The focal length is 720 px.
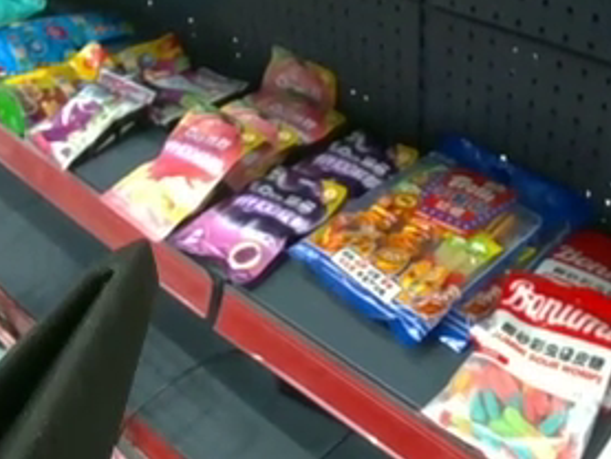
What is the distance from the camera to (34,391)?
9.8 cm

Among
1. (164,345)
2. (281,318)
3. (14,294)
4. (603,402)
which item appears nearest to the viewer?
(603,402)

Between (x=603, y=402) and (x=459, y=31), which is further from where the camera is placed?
(x=459, y=31)

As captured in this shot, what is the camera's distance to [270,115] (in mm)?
871

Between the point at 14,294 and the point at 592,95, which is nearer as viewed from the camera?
the point at 592,95

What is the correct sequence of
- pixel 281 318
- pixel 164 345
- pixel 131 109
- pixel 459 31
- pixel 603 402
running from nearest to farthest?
pixel 603 402 → pixel 281 318 → pixel 459 31 → pixel 131 109 → pixel 164 345

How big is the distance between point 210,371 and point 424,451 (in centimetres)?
61.2

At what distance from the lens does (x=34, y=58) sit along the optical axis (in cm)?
102.8

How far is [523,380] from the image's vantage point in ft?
1.706

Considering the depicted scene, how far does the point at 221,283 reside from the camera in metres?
0.679

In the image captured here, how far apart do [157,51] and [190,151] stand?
1.023 ft

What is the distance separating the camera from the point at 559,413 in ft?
1.627

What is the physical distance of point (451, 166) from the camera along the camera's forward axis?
0.736 meters

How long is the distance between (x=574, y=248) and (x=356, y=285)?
21.8 cm

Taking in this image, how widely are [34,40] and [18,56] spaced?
0.146 feet

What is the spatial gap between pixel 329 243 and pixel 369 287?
0.070 meters

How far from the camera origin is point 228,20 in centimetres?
98.2

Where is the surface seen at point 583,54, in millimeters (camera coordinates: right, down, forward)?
(243, -152, 626)

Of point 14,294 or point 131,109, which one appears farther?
point 14,294

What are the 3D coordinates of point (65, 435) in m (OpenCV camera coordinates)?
(-0.031, 0.027, 0.095)

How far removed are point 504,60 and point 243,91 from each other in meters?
0.383

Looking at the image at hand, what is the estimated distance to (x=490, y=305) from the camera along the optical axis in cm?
60.8

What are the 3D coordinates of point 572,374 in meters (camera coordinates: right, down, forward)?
(0.194, 0.105, 0.504)
